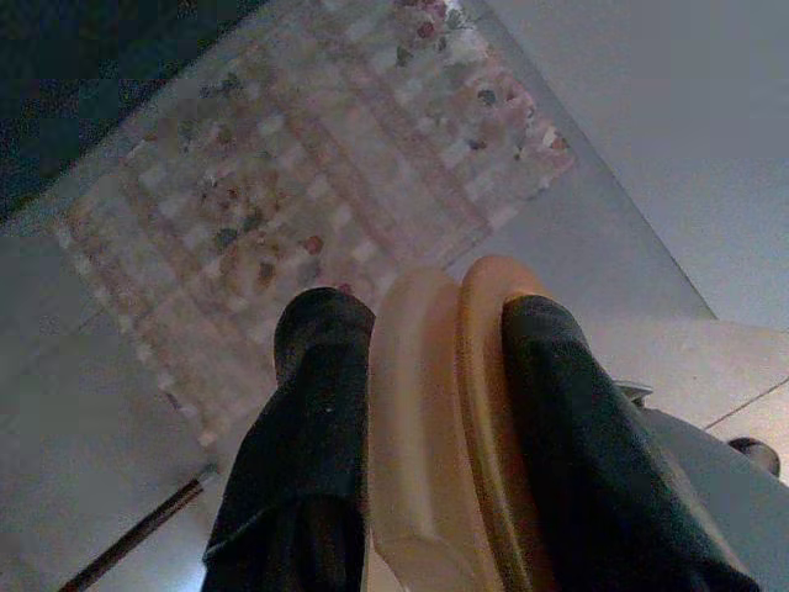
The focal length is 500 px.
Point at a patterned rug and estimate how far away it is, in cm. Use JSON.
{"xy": [365, 142], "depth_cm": 65.6}
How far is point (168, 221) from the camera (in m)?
0.698
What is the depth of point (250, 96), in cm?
67.3
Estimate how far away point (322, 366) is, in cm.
7.0
